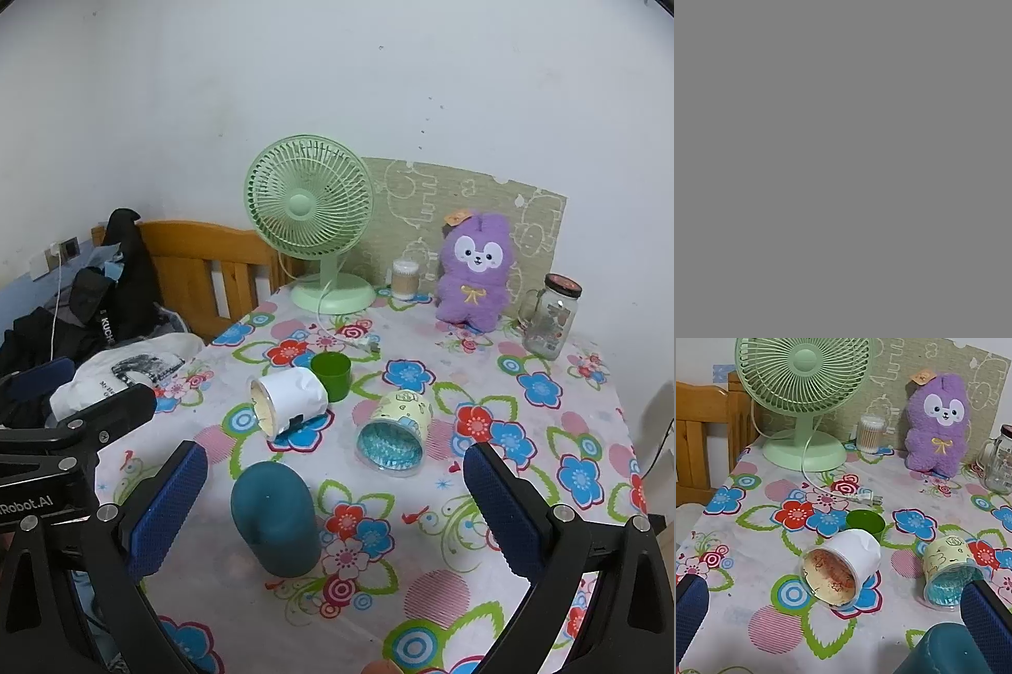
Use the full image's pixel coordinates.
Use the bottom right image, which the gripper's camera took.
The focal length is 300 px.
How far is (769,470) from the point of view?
54.7 centimetres

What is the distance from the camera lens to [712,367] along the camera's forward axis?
23.95 inches

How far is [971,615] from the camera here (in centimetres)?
10.3

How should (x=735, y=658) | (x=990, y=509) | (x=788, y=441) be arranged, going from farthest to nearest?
(x=788, y=441)
(x=990, y=509)
(x=735, y=658)

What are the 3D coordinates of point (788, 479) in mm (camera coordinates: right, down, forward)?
(-98, -47, 533)

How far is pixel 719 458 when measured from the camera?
28.88 inches

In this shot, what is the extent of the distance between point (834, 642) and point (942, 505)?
0.341 metres

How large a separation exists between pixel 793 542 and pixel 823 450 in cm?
25.3

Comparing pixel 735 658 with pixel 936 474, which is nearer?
pixel 735 658

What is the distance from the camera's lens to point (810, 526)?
43.6 cm

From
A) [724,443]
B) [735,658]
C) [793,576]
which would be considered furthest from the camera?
[724,443]

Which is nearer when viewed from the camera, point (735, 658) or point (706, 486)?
point (735, 658)

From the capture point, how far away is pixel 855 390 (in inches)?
19.06

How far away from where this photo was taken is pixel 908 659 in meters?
0.206

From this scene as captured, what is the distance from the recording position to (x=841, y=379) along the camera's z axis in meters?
0.446

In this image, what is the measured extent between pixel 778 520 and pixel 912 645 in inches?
10.04

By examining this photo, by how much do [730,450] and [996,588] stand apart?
62.3 cm

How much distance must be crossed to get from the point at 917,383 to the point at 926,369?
0.149 ft

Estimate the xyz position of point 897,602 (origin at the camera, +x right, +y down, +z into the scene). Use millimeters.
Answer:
(64, 114, 344)

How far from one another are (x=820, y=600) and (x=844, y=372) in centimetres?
33.2

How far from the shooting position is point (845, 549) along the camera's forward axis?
307 millimetres

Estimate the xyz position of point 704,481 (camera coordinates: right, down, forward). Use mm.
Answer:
(-368, -63, 745)

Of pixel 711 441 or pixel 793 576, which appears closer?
pixel 793 576
